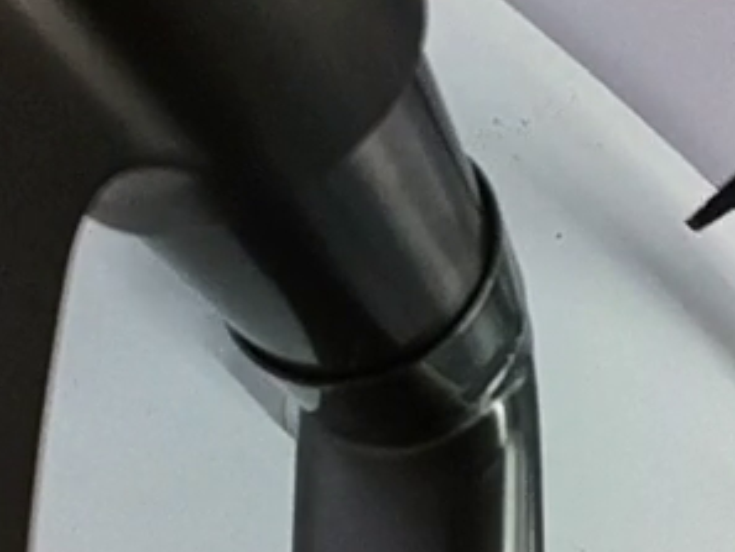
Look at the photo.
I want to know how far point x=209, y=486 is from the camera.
Roughly 32.3 cm.
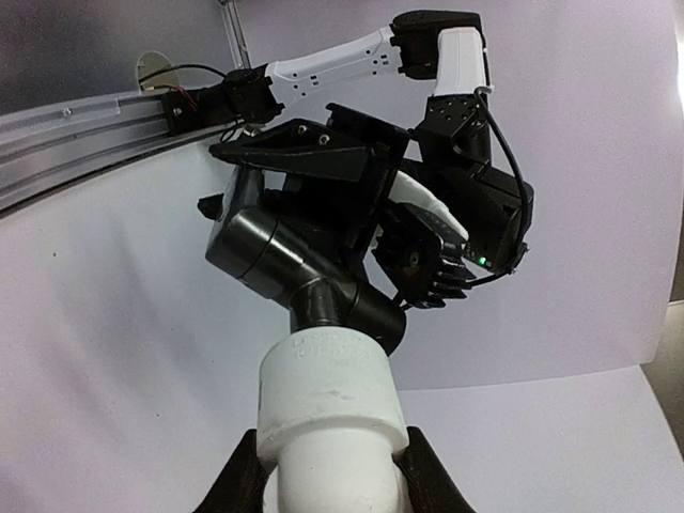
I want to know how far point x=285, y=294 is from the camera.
Roughly 13.3 cm.
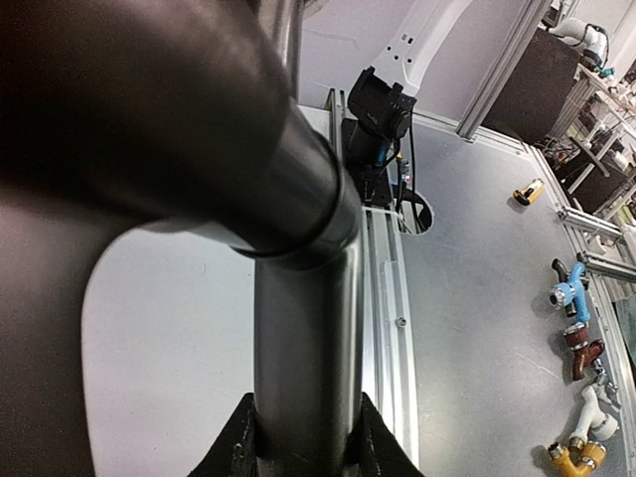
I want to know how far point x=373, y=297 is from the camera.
Roughly 39.4 cm.
